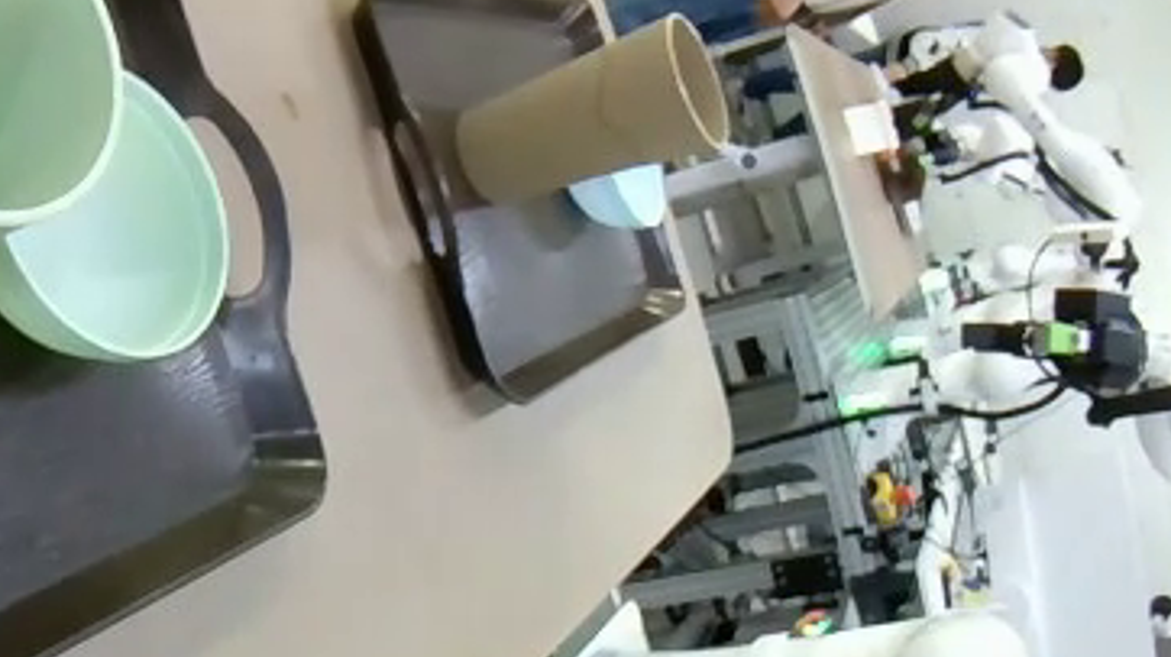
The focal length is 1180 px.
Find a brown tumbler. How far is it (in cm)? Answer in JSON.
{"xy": [642, 98], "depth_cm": 65.2}
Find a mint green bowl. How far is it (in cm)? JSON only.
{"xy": [118, 276], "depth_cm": 43.5}
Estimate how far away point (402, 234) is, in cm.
67.0
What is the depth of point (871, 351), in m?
2.442
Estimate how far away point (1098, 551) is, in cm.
225.8
